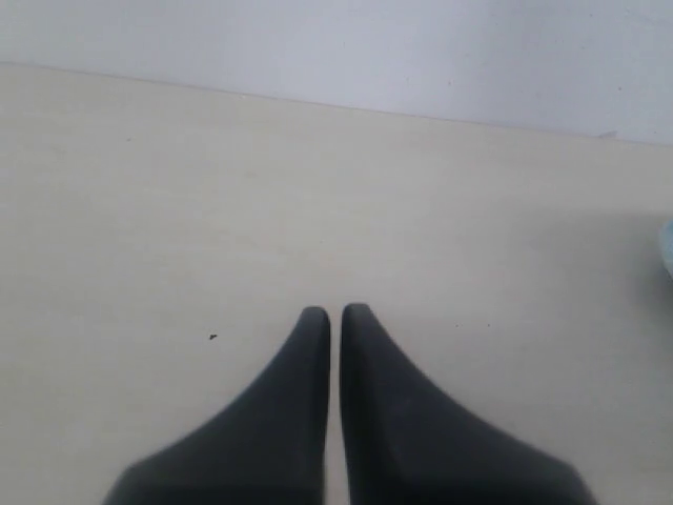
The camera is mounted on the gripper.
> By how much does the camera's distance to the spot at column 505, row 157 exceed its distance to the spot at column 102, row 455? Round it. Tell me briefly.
Close to 34 centimeters.
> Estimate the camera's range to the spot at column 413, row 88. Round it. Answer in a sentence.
It's about 66 centimeters away.
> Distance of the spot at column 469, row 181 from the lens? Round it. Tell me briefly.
Depth: 55 centimeters.
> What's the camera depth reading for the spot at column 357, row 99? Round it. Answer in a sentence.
The spot at column 357, row 99 sits about 67 centimeters away.
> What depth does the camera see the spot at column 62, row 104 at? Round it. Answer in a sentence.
That's 58 centimeters.
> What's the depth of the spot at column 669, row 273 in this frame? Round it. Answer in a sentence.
That's 43 centimeters.
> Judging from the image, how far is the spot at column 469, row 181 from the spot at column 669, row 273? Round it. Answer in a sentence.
It comes to 20 centimeters.
